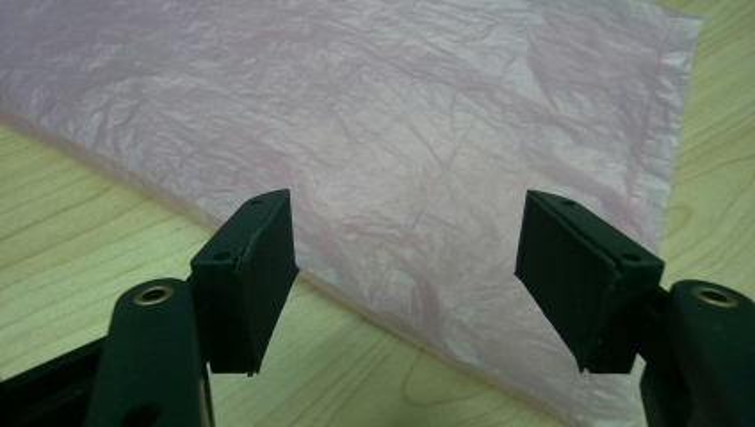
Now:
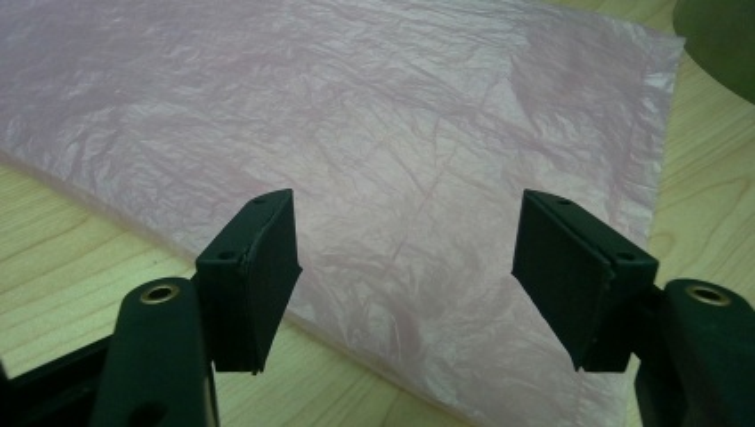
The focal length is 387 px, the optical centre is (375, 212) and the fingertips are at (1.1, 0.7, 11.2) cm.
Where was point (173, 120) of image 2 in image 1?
[193, 92]
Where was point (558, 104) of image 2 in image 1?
[574, 81]
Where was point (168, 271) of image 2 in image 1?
[189, 238]
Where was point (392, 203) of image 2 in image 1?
[411, 175]
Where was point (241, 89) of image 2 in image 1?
[259, 64]
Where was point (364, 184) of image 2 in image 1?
[382, 155]
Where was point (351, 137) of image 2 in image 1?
[369, 111]
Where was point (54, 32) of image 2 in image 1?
[72, 6]
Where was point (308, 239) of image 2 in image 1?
[329, 208]
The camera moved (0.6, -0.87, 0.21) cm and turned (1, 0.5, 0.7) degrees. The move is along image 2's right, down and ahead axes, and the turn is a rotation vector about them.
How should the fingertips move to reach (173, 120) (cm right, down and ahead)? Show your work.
Match in image 1: (193, 92)
Lens distortion: small
Without the rotation = (193, 92) rotated by (-1, -0.5, -0.7) degrees = (188, 101)
Disparity in y = 101 - 120 = -19 px
Pixels from centre = 101 - 212 = -111 px
Depth = (focal length * move down - pixels from centre * move ahead) / disparity = (387 * (-0.87) - (-111) * 0.21) / (-19) = (-336.69 - (-23.31)) / (-19) = -313.38 / (-19) = 16.5 cm
Right of the camera = (x - centre x) * depth / focal length = (173 - 375) * 16.5 / 387 = -8.6 cm
Down from the camera = (y - centre y) * depth / focal length = (120 - 212) * 16.5 / 387 = -3.9 cm
Offset = (right, down, depth) - fingertips = (-8.6, -3.9, 16.5) - (1.1, 0.7, 11.2) = (-9.7, -4.6, 5.3) cm
Between the fingers? no
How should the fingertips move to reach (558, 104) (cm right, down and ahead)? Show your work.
Match in image 1: (574, 81)
Lens distortion: small
Without the rotation = (574, 81) rotated by (-1, -0.5, -0.7) degrees = (567, 87)
Disparity in y = 87 - 104 = -17 px
Pixels from centre = 87 - 212 = -125 px
Depth = (focal length * move down - pixels from centre * move ahead) / disparity = (387 * (-0.87) - (-125) * 0.21) / (-17) = (-336.69 - (-26.25)) / (-17) = -310.44 / (-17) = 18.3 cm
Right of the camera = (x - centre x) * depth / focal length = (558 - 375) * 18.3 / 387 = 8.7 cm
Down from the camera = (y - centre y) * depth / focal length = (104 - 212) * 18.3 / 387 = -5.1 cm
Offset = (right, down, depth) - fingertips = (8.7, -5.1, 18.3) - (1.1, 0.7, 11.2) = (7.6, -5.8, 7.1) cm
Between the fingers? no
